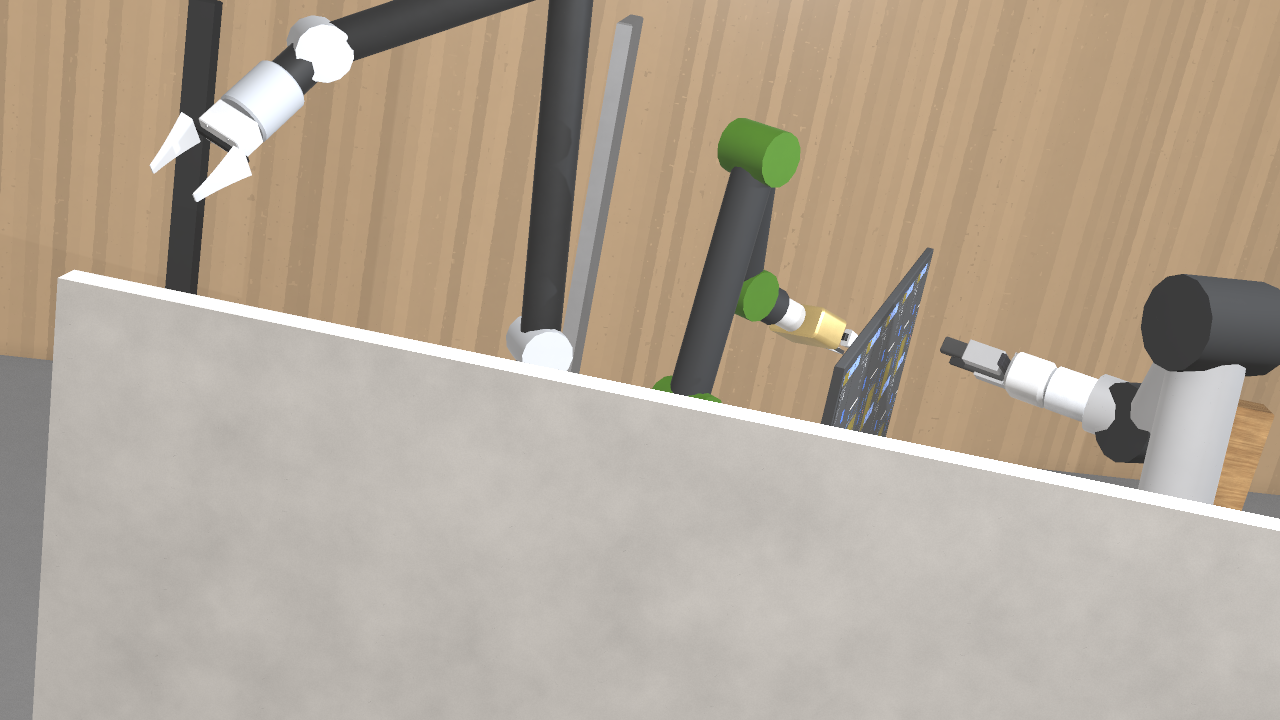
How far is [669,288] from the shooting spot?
183.30 inches

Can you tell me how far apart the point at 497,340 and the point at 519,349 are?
2708 mm

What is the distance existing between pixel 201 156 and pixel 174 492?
2769 mm

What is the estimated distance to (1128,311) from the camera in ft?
16.324

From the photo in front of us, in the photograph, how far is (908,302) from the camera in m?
1.429

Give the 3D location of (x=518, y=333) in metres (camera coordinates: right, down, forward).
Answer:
(-0.168, -0.037, 1.945)

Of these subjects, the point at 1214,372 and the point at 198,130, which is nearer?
the point at 1214,372

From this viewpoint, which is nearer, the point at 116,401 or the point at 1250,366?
the point at 116,401

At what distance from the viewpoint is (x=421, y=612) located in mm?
852

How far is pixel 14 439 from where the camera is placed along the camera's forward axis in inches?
150.56

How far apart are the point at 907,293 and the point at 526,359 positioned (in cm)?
67.5

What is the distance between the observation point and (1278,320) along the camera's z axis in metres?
1.268

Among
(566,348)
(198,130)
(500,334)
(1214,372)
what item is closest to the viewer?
(1214,372)

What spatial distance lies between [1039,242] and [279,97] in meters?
3.575

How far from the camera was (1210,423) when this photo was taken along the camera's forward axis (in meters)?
1.282

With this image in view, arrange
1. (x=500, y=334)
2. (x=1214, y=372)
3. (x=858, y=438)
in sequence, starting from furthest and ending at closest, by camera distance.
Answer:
(x=500, y=334)
(x=1214, y=372)
(x=858, y=438)

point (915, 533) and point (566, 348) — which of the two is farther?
point (566, 348)

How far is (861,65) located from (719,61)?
46.6cm

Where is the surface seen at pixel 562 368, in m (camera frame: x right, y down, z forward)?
(-0.107, 0.012, 1.942)

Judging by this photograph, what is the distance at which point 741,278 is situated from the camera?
176.0cm

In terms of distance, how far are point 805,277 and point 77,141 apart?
231.9cm

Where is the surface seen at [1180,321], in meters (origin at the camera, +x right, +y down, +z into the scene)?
(0.488, -0.035, 1.273)

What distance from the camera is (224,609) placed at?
0.864 metres
